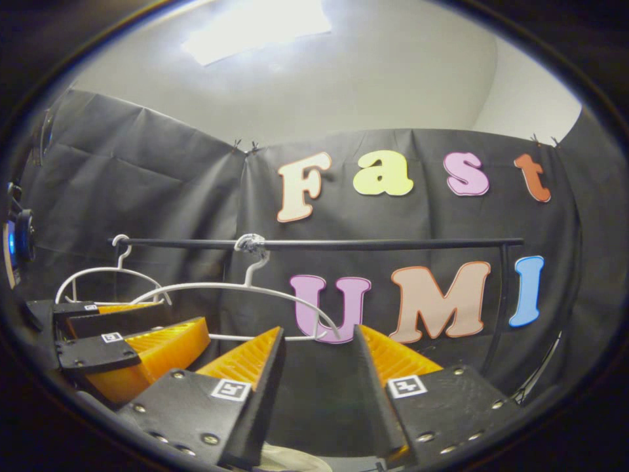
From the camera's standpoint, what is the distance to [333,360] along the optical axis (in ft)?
1.964

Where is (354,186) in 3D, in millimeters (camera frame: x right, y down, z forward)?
(160, -228, 815)

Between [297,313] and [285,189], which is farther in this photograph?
[285,189]

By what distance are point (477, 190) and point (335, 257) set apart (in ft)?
2.191

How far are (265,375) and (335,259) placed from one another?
2.169ft

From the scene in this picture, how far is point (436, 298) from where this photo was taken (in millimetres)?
562

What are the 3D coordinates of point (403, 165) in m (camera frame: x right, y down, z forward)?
(0.372, -0.339, 0.777)

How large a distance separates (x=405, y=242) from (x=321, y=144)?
852 mm

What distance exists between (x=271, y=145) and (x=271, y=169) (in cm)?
22.0

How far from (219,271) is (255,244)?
0.573 metres

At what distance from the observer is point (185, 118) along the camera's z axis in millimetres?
1119

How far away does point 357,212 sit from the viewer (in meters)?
0.769

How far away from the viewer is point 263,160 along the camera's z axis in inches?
41.09

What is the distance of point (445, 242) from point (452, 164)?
668mm

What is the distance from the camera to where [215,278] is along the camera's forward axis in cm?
75.2

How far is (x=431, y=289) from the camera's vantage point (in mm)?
570

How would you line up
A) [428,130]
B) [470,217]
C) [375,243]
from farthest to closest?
[428,130] > [470,217] > [375,243]

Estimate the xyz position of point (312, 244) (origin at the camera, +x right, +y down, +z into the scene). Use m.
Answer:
(-0.002, 0.014, 0.315)

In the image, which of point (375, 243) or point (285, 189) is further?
point (285, 189)

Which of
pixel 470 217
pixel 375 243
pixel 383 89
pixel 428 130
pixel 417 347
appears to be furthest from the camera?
pixel 383 89

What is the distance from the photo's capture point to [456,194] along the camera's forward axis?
670mm

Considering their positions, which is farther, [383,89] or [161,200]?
[383,89]

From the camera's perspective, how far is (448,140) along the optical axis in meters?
0.753
